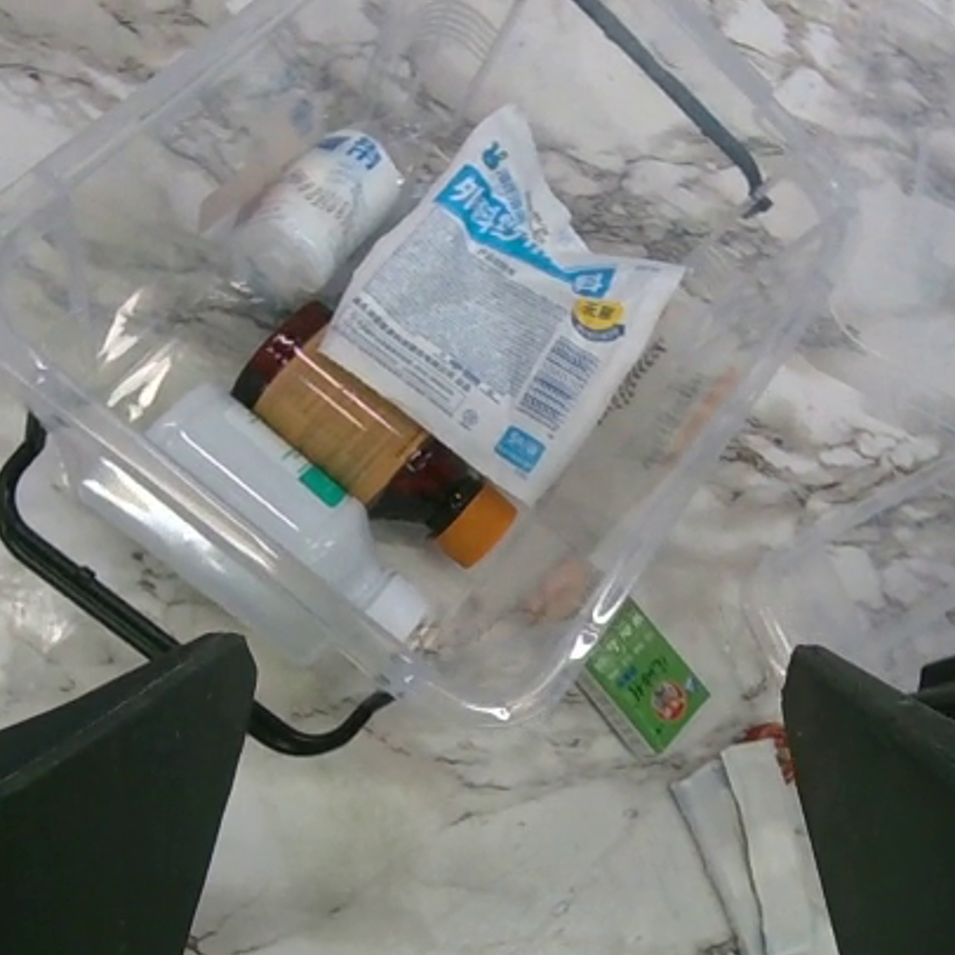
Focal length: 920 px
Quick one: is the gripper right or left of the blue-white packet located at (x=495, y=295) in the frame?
Right
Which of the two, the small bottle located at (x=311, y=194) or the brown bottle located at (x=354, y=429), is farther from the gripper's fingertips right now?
The small bottle
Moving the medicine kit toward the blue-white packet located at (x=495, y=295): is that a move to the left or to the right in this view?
Right
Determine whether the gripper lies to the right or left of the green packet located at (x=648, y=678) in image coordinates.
Left
